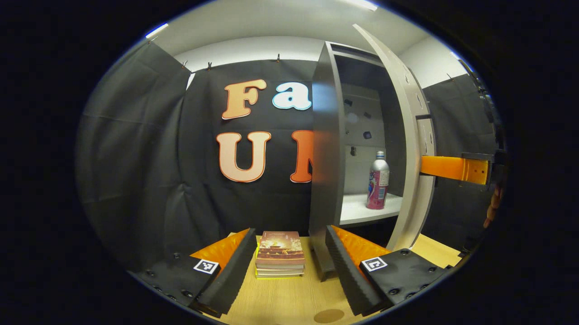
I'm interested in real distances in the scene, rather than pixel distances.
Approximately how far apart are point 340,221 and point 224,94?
0.977m

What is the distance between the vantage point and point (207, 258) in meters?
0.075

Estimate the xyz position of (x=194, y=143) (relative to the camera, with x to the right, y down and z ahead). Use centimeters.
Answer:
(-58.4, -15.6, 75.8)

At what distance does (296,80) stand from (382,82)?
0.523m

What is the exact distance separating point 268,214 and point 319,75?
2.649ft

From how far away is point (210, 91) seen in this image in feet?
2.504

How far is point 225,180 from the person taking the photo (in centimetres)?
77.3

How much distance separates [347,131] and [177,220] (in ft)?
3.622

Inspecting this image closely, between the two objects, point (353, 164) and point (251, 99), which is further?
point (251, 99)

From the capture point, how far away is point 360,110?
59.9 centimetres

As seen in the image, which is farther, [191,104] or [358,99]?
[191,104]

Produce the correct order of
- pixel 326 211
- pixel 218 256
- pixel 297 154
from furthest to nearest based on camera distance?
pixel 297 154 → pixel 326 211 → pixel 218 256

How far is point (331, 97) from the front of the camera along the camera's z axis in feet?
1.112

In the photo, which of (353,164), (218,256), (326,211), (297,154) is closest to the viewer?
(218,256)

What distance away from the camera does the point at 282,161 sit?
0.754 metres

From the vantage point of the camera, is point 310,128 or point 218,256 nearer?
point 218,256

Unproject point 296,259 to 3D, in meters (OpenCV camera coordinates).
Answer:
(0.028, 0.369, 0.398)

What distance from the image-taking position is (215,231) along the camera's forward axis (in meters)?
0.784

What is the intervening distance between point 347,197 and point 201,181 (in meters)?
0.808

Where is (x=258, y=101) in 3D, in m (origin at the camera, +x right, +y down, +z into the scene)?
(-0.176, -0.430, 0.767)

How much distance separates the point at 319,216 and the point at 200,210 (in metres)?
0.729

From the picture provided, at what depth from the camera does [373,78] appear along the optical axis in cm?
45.0

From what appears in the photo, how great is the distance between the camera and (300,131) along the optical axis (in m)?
0.742
